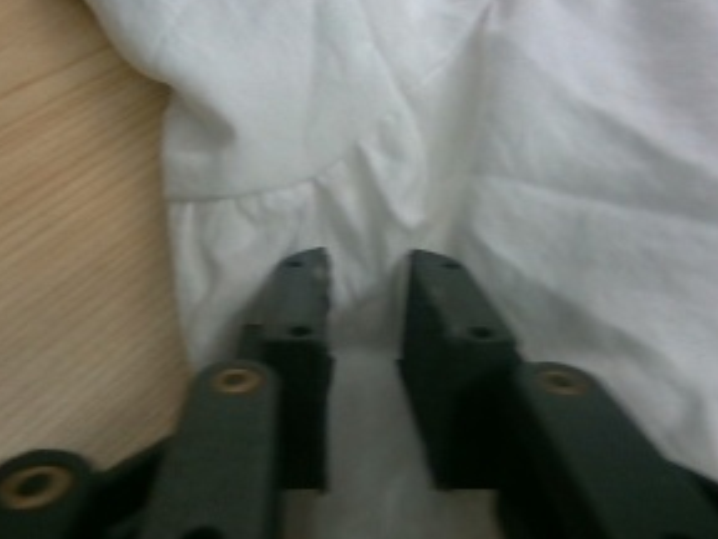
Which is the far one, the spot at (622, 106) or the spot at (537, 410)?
the spot at (622, 106)
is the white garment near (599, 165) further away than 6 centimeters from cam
yes
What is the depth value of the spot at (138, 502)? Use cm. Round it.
6 centimeters
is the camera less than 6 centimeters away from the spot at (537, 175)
no
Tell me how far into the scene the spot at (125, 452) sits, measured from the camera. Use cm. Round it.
10 centimeters
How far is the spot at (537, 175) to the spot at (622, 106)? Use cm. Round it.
3 centimeters
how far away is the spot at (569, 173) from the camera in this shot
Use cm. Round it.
12 centimeters
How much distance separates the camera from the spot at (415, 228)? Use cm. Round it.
11 centimeters
